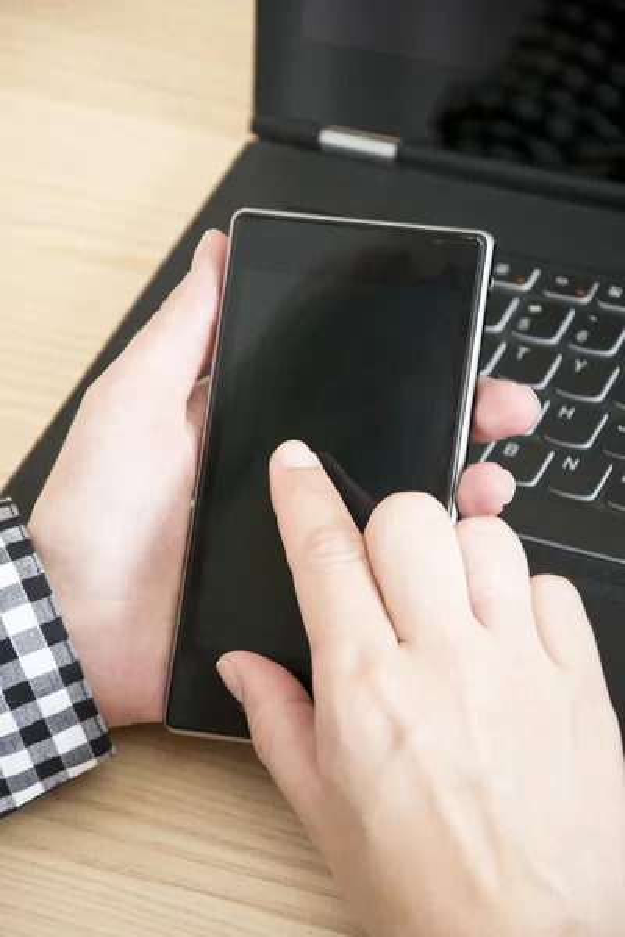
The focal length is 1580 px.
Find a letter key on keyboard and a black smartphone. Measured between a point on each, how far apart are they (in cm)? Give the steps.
Letter key on keyboard: pixel (521, 459), depth ~ 40.5 cm
Black smartphone: pixel (335, 392), depth ~ 38.6 cm
Gap in the image plane ~ 5.1 cm
Depth gap = 40.5 - 38.6 = 1.9 cm
Distance = sqrt(gap in the image plane**2 + depth gap**2) = sqrt(5.1**2 + 1.9**2) = 5.4 cm
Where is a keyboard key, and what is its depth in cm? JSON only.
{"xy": [572, 425], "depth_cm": 41.1}
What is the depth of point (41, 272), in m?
0.478
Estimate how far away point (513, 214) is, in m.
0.466
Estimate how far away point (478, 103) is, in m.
0.456
